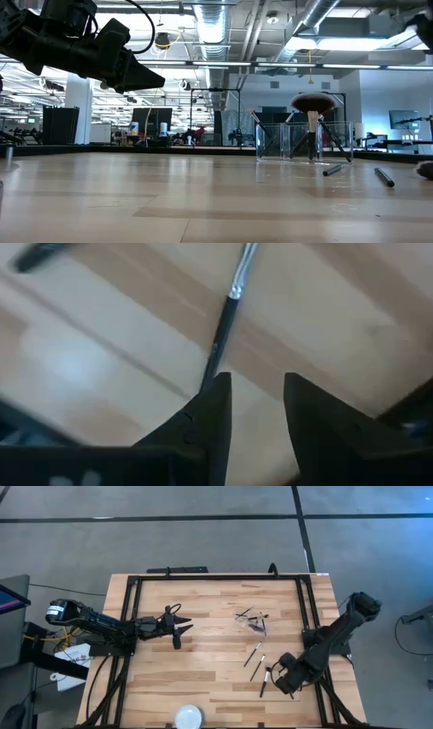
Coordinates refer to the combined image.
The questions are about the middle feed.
To line the gripper up with the thin brush near (x=237, y=292) in its own frame, it must move 1.2cm up.
In the pointing direction, the distance still to close between the jaws and the thin brush near (x=237, y=292) is 8.5cm.
The lateral shift required before the jaws line up with the thin brush near (x=237, y=292) is 0.5cm to the left.
